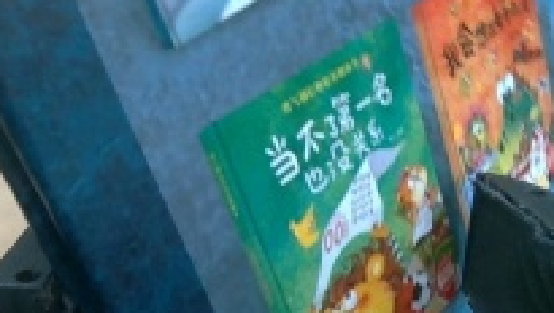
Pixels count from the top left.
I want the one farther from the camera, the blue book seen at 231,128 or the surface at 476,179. surface at 476,179
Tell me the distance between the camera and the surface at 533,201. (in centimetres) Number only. 9.1
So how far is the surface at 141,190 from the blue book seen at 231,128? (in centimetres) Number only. 1.5
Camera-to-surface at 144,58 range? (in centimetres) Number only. 6.9
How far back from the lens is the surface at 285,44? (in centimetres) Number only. 8.1
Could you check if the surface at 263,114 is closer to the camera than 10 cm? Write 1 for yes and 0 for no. 1
